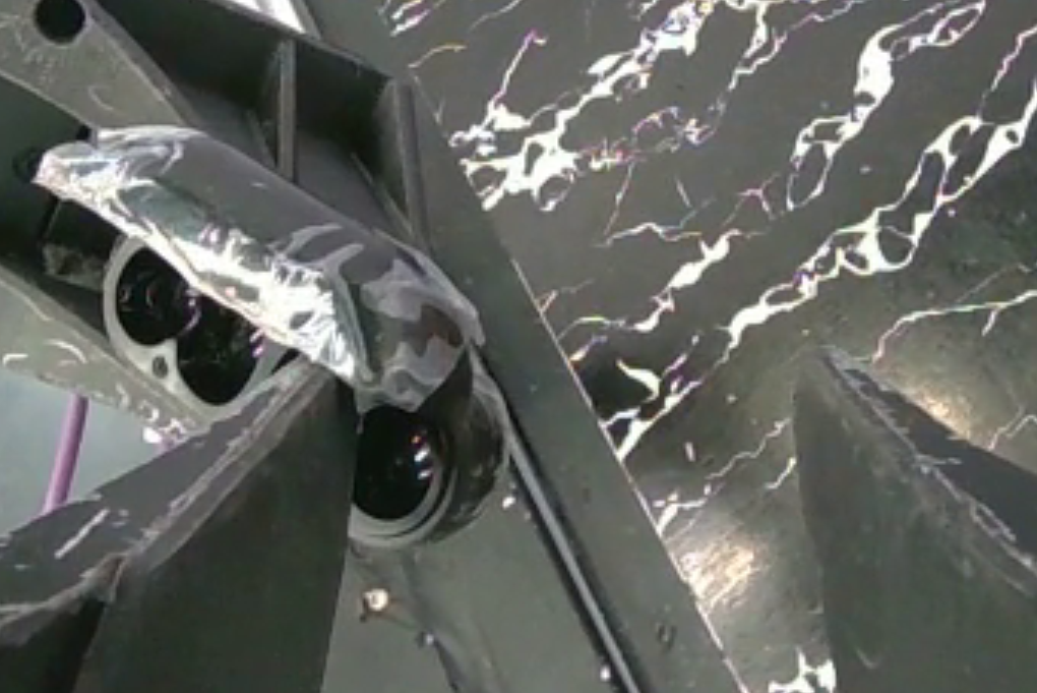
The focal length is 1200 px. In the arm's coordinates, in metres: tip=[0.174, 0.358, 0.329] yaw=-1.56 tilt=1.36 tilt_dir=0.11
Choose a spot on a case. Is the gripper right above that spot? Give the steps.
Case: pixel (391, 435)
Going straight down, the gripper lands at: (978, 647)
Error right in the image ~ -0.023 m
Error up in the image ~ -0.006 m (measured in the arm's xy plane; from this camera angle, the point appears above the landing spot)
Image right, in the arm's axes = (cos(yaw), sin(yaw)) = (cos(-1.56), sin(-1.56)) = (0.011, -1.000)
Image up, in the arm's axes = (-sin(yaw), cos(yaw)) = (1.000, 0.011)
Move = error right * image right + error up * image up = -0.023 * (0.011, -1.000) + (-0.006) * (1.000, 0.011) = (-0.006, 0.023) m
New position = tip + move = (0.174, 0.358) + (-0.006, 0.023) = (0.168, 0.381) m
Length of the move = sqrt((-0.006)**2 + 0.023**2) = 0.024 m
Lined up (within 0.02 m)? 0.024 >= 0.02, so no
